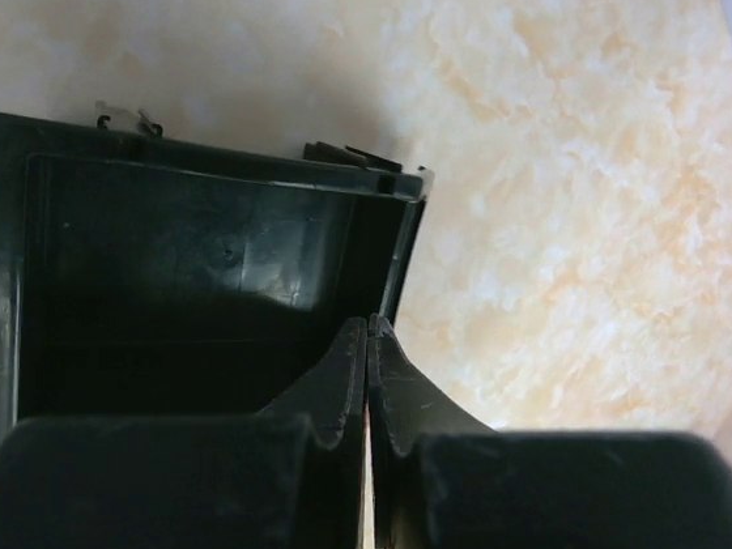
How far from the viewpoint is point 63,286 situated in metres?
0.224

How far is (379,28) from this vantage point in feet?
0.818

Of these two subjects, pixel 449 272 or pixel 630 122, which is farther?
pixel 630 122

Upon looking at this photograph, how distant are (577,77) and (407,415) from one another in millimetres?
308

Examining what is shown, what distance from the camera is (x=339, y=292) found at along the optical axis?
28.8 centimetres

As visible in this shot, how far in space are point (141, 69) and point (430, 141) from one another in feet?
0.498

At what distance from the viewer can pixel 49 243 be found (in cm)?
21.5

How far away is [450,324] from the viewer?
34.8 cm

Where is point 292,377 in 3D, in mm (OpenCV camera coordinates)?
(-39, 54, 270)

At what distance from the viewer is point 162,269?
24.2 cm

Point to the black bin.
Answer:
(203, 264)

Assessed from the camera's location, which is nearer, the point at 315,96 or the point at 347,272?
the point at 315,96

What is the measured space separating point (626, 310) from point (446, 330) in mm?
192

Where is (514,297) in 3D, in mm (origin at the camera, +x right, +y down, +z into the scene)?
(107, 16, 367)

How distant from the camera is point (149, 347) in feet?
0.825

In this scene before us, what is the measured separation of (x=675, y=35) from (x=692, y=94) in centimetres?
5.2

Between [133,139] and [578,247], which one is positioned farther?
[578,247]

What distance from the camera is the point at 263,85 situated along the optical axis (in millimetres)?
235
